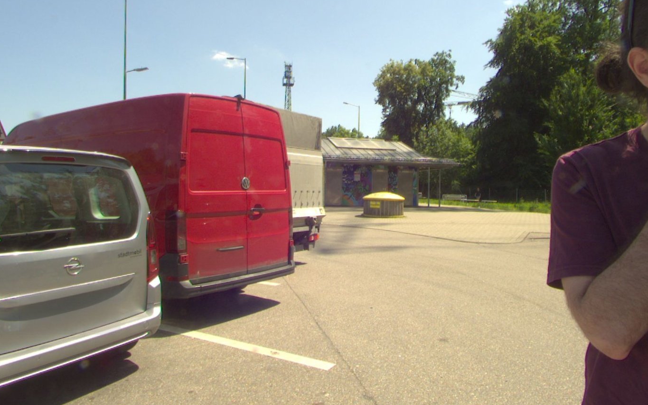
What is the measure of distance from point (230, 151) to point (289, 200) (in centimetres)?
120

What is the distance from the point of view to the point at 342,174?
2937 centimetres

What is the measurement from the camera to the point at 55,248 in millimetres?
3197

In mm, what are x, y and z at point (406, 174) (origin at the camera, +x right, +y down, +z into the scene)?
(5383, -1753, 30338)

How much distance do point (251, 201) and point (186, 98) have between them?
1.37 meters

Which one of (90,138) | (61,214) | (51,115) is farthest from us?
(51,115)

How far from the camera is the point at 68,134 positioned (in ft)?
20.7

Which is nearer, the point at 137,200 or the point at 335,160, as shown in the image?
the point at 137,200

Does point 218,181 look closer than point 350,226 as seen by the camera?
Yes

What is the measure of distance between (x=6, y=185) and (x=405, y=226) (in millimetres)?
15732

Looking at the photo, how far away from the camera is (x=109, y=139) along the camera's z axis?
5.65 metres

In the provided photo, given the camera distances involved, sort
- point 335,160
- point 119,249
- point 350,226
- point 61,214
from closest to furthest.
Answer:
point 61,214 < point 119,249 < point 350,226 < point 335,160

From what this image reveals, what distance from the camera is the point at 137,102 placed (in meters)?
5.41

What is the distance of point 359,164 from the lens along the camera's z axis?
28059mm

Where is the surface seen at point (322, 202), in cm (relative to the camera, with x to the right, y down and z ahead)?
(-4, 1, 958)

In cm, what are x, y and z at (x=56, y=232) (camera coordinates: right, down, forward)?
(-183, 20, 320)

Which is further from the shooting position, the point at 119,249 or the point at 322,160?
the point at 322,160

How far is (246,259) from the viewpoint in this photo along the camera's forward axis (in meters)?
5.52

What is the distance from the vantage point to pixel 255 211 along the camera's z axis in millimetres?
5650

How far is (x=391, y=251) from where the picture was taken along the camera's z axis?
36.9 ft

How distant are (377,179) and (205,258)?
25.4m

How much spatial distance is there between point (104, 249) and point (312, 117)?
624cm

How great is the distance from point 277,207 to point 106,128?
7.56 ft
